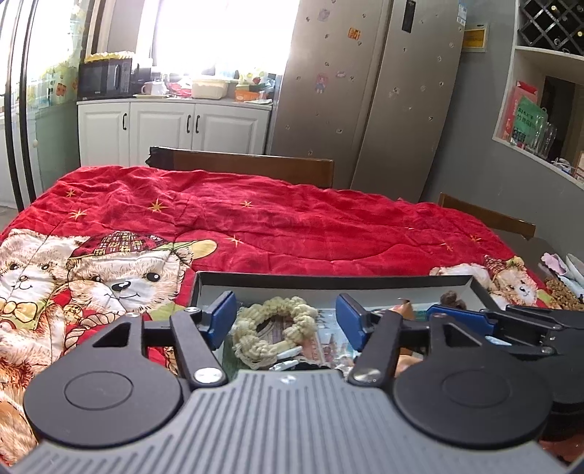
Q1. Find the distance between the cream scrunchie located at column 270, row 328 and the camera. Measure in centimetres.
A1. about 21.6 cm

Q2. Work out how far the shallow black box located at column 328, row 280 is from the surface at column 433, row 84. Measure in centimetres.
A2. about 140.8 cm

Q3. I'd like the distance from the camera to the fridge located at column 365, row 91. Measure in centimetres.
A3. about 114.7 cm

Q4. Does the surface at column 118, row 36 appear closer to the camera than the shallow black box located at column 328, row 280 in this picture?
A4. no

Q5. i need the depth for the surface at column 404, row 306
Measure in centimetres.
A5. about 19.8 cm

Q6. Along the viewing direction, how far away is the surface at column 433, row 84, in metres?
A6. about 1.131 m

